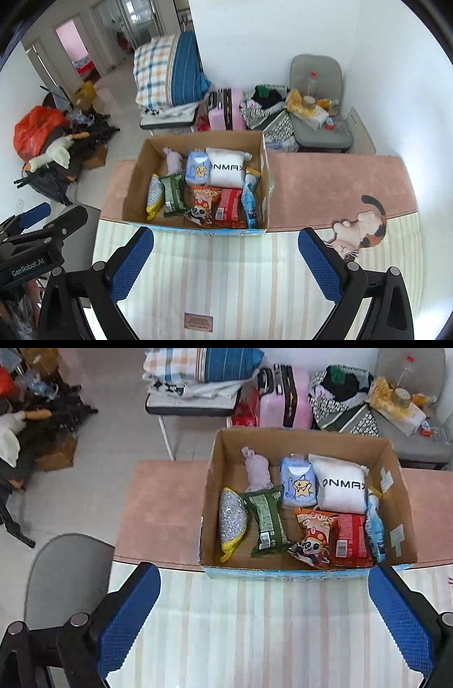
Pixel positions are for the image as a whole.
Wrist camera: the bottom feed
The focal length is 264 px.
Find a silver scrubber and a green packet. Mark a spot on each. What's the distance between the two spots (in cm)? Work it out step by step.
Silver scrubber: at (232, 520), depth ≈ 43.1 cm
Green packet: at (266, 524), depth ≈ 41.6 cm
Offset across the image ≈ 5.6 cm
Depth offset = 43.1 - 41.6 = 1.5 cm
Distance = √(offset across the image² + depth offset²) = √(5.6² + 1.5²) = 5.8 cm
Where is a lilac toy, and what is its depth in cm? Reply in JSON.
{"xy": [257, 469], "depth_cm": 48.1}
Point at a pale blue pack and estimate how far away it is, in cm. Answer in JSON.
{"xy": [298, 486], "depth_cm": 48.7}
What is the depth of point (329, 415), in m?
1.039
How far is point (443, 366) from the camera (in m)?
0.925
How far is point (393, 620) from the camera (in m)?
0.082
